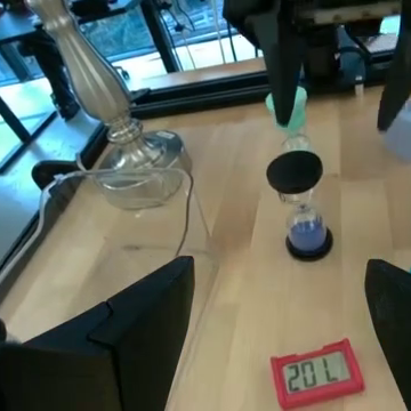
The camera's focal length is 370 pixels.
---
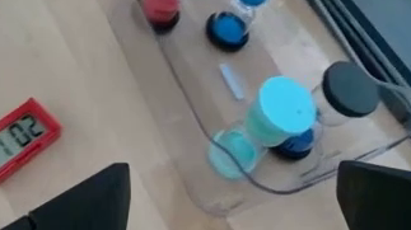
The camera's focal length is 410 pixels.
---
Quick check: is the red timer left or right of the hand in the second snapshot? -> Left.
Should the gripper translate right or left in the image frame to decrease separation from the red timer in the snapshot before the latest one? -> Right.
